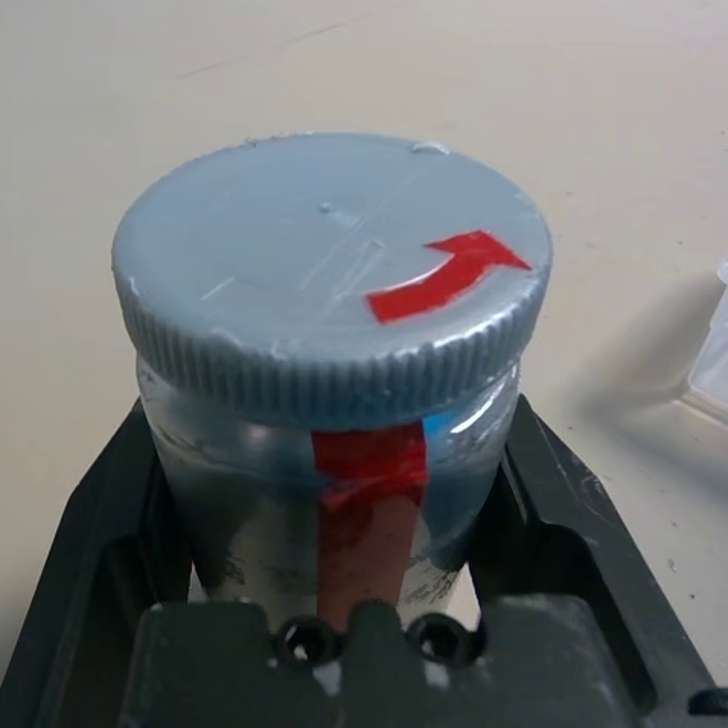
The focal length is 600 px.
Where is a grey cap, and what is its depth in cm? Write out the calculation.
Location: (326, 282)
Edge pixels: (116, 282), (546, 282)
Apparent size = 546 − 116 = 430 px
Real size ≈ 4.7 cm
Distance from the camera = focal length × real size ÷ apparent size = 600 × 4.7 ÷ 430 = 6.6 cm
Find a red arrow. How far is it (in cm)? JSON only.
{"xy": [475, 252], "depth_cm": 6.6}
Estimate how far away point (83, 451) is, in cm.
16.0
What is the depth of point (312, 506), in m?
0.070
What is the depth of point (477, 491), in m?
0.080
